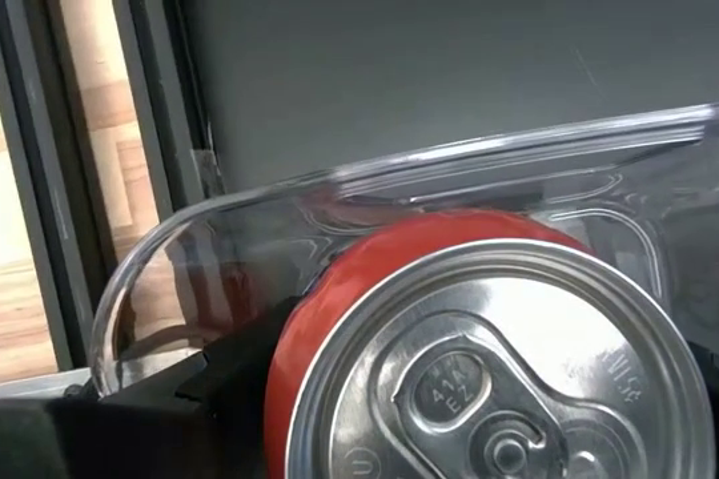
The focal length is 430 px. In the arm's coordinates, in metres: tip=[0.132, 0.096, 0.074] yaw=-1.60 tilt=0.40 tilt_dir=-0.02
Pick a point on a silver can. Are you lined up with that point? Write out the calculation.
Silver can: pixel (503, 367)
Going straight down, the gripper lands at: (439, 319)
Gap right in the picture ~ 0.007 m
Gap up in the picture ~ -0.003 m
Picture right, in the arm's axes = (cos(yaw), sin(yaw)) = (cos(-1.60), sin(-1.60)) = (-0.029, -1.000)
Picture up, in the arm's axes = (-sin(yaw), cos(yaw)) = (1.000, -0.029)
Move = gap right * picture right + gap up * picture up = 0.007 * (-0.029, -1.000) + (-0.003) * (1.000, -0.029) = (-0.003, -0.007) m
Target = tip + move = (0.132, 0.096) + (-0.003, -0.007) = (0.129, 0.089) m
Distance to move = sqrt((-0.003)**2 + (-0.007)**2) = 0.008 m
Lined up (within 0.02 m)? 0.008 < 0.02, so yes
